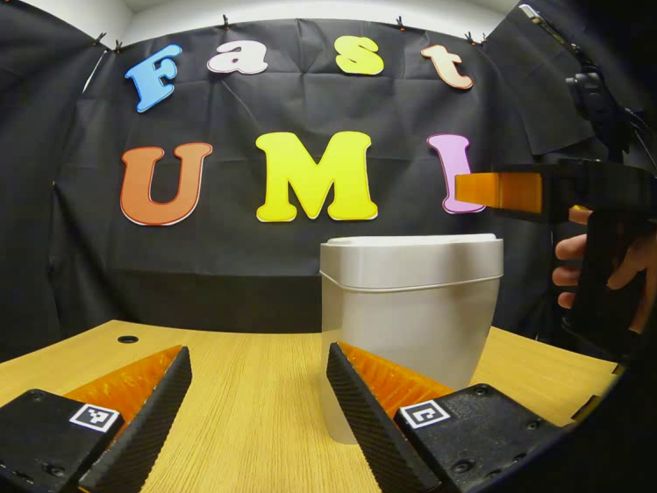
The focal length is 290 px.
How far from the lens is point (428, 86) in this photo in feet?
2.779

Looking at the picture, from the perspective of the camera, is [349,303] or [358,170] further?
[358,170]

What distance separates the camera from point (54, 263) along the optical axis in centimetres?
53.3

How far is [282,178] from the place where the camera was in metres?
0.737

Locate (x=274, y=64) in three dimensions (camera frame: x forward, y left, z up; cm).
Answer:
(76.3, 14.2, 71.2)

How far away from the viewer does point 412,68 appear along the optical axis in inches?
33.61

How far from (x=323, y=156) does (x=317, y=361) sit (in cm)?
60.2

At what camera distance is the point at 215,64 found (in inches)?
28.44

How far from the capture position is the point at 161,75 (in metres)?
0.676

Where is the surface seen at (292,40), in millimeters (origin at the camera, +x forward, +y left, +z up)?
(782, 75, 876)

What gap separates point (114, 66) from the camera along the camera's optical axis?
2.037 ft

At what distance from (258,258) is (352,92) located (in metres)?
0.678

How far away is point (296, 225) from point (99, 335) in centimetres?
59.0

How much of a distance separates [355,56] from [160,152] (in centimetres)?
81.1

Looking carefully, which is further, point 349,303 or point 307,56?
point 307,56

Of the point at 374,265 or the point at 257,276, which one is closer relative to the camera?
the point at 374,265

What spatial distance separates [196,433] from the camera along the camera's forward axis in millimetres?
235

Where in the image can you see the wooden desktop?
(248, 454)
